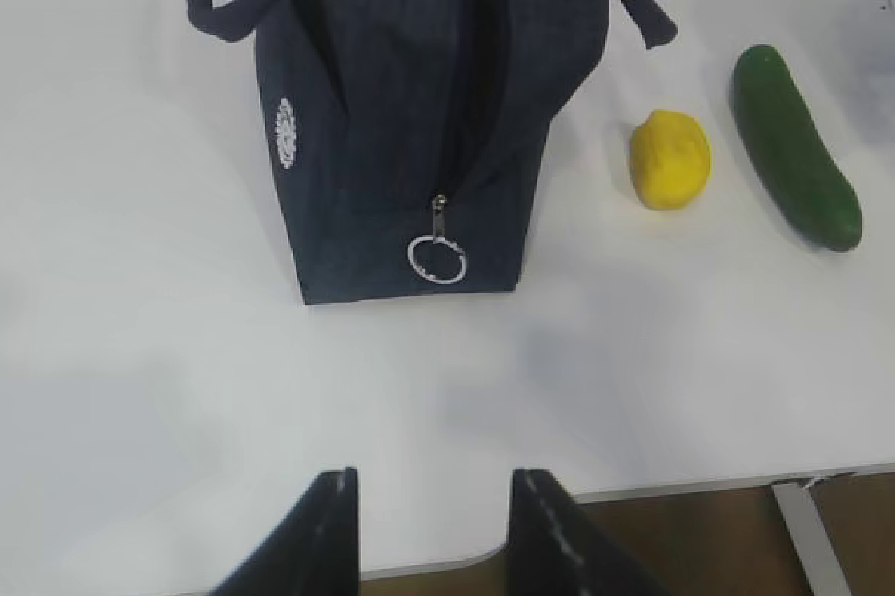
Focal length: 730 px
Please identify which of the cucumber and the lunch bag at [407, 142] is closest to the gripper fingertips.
The lunch bag.
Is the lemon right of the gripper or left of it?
Right.
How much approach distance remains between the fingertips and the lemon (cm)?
35.9 cm.
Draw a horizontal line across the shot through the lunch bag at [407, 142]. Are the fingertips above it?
No.
